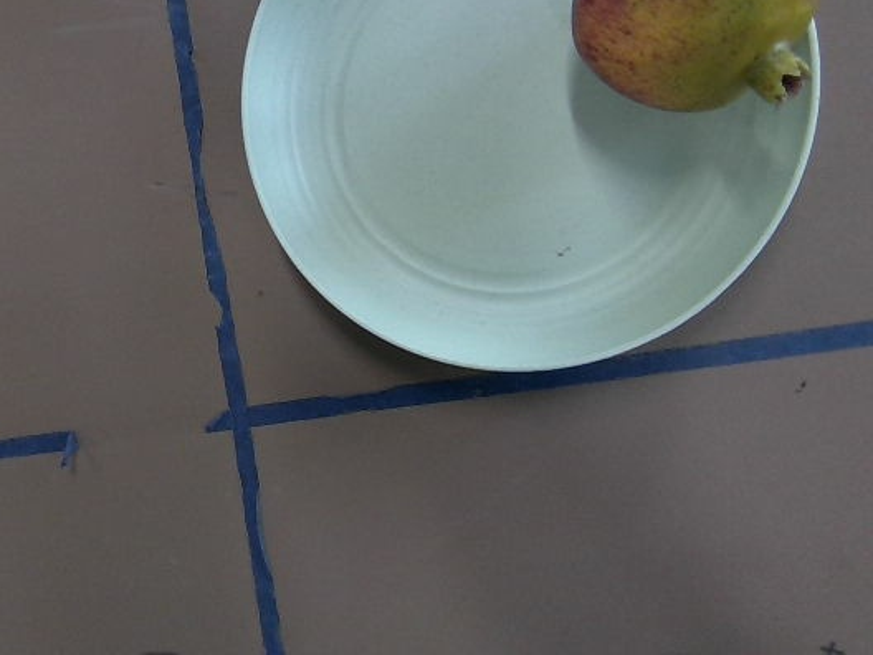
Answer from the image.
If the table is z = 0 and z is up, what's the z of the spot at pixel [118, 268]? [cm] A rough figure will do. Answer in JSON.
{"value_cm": 0}
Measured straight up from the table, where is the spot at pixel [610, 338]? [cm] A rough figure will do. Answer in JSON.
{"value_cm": 3}
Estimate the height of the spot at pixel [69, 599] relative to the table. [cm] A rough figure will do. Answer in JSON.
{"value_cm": 0}
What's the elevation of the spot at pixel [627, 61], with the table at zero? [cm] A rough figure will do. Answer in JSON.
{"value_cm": 6}
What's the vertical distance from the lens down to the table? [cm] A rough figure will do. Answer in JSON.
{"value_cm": 35}
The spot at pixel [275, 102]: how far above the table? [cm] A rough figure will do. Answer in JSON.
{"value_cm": 2}
